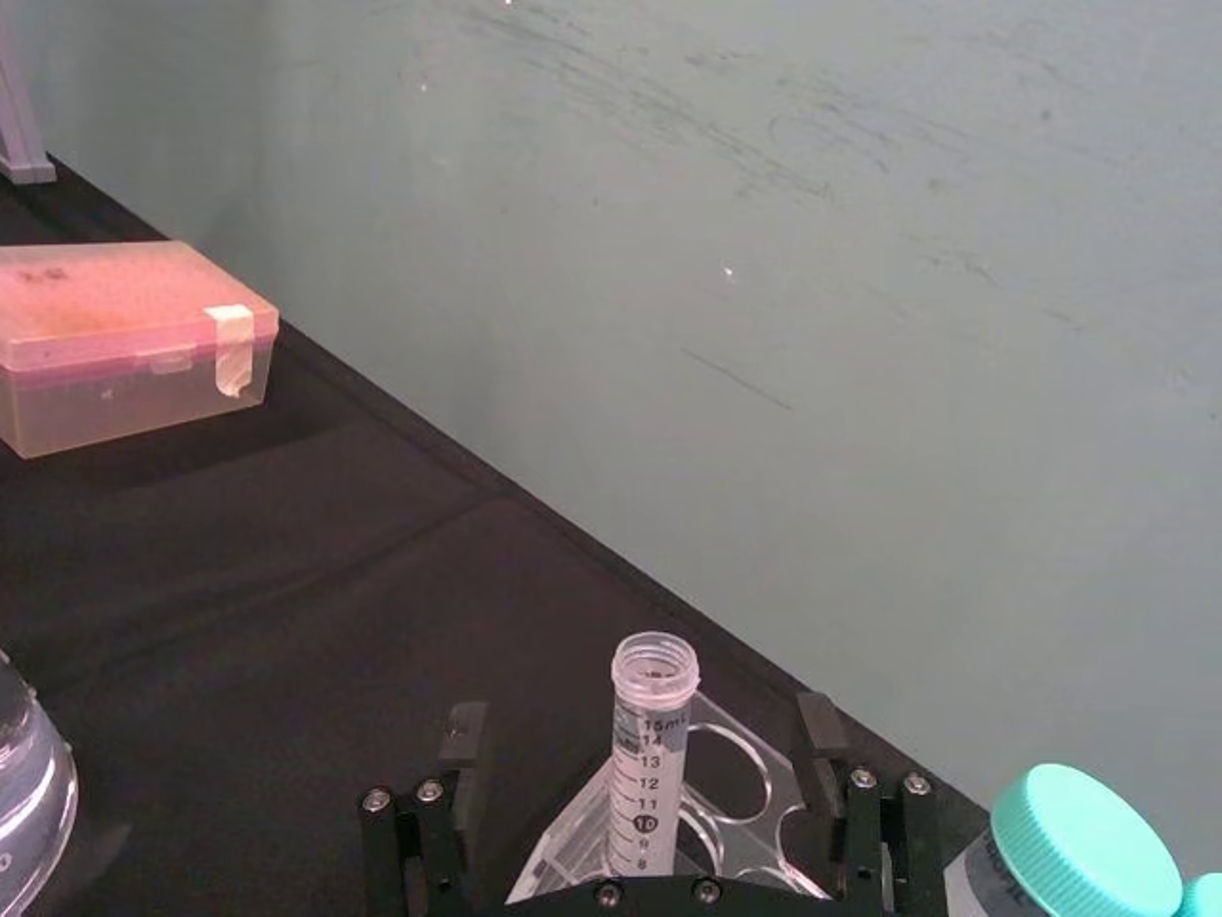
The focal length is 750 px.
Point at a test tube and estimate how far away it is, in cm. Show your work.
Position in the image: (655, 669)
Edges: (613, 753), (684, 755)
Size in the image = sqrt((684 - 613)**2 + (755 - 753)**2) = 71 px
Actual size ~ 1.5 cm
Distance = focal length * actual size / size in the image = 750 * 1.5 / 71 = 15.8 cm
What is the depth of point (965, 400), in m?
0.61
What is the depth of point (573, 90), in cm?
69.6
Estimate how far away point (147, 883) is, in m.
0.20
